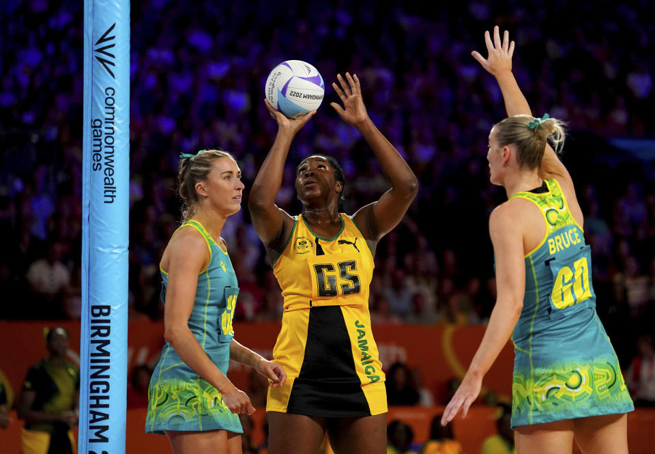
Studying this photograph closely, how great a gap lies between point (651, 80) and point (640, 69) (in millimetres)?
344

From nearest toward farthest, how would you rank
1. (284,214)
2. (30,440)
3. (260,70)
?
(284,214) → (30,440) → (260,70)

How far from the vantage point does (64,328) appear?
13680mm

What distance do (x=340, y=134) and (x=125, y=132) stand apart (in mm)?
15365

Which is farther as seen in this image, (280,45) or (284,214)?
(280,45)

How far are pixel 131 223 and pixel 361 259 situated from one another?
1053 cm

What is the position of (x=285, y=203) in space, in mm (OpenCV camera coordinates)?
(-570, -315, 20469)

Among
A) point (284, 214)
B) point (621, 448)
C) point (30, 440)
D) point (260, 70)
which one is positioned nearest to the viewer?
point (621, 448)

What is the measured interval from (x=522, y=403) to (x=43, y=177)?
43.1 ft

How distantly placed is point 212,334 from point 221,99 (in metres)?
16.3

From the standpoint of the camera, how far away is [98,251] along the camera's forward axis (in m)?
8.01

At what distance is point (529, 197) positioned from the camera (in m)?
6.55

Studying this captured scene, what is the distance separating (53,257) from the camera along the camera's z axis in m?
16.5

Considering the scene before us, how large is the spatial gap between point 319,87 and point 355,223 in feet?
2.81

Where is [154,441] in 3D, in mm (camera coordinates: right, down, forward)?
(-1526, 1891, 13305)

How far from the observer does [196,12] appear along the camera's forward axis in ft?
84.4

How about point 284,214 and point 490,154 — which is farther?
point 284,214

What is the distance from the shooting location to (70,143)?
19.7 meters

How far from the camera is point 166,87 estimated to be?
2305 centimetres

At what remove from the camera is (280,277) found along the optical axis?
8.41 metres

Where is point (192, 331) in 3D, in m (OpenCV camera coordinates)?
(-0.64, 0.49, 7.08)

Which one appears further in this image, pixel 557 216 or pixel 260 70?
pixel 260 70

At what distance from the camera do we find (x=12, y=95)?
71.6ft
